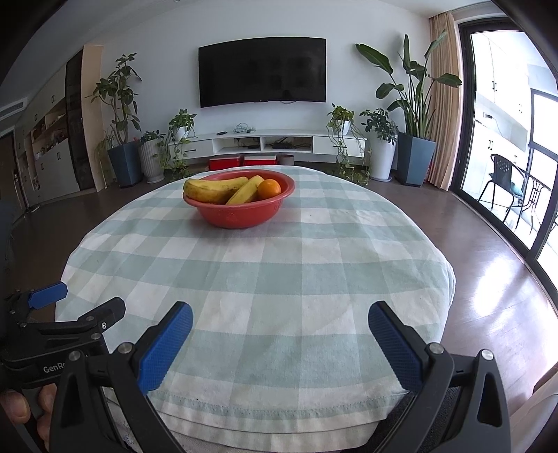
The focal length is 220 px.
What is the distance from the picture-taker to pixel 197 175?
591mm

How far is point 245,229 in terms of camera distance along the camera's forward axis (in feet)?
1.096

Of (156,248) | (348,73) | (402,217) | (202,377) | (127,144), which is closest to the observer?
(202,377)

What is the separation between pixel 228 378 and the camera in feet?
0.474

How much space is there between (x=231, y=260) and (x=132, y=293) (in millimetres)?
141

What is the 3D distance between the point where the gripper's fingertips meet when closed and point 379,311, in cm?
6.0

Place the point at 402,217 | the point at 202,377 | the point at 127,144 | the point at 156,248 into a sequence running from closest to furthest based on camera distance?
the point at 202,377 < the point at 156,248 < the point at 402,217 < the point at 127,144

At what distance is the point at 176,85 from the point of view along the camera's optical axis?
1.691 metres

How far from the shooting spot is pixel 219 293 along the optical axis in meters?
0.227

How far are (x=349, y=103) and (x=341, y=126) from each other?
0.439 metres

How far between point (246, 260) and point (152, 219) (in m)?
0.244

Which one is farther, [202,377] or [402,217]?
[402,217]

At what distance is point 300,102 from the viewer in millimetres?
1891

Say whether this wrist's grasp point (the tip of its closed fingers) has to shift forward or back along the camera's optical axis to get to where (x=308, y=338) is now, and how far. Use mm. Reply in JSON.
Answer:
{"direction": "forward", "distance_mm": 50}

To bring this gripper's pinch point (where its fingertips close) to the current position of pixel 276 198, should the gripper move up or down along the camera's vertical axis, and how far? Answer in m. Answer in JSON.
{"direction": "up", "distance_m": 0.098}

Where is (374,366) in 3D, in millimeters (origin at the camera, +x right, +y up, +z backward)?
(81, -107, -148)

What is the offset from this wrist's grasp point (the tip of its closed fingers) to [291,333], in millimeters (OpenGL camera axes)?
(9, -48, -56)

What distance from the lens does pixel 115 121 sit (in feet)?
5.381

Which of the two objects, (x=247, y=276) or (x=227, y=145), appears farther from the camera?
(x=227, y=145)

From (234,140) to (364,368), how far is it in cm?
237.7

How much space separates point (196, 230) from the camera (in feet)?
1.109

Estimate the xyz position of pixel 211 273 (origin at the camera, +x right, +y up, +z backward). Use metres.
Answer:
(-0.085, -0.039, -0.255)

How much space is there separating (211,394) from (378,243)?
28.7cm

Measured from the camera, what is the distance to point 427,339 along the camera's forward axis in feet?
0.525

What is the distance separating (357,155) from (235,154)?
4.126 feet

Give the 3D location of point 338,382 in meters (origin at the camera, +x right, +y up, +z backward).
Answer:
(0.047, -0.113, -0.140)

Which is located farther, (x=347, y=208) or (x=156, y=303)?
(x=347, y=208)
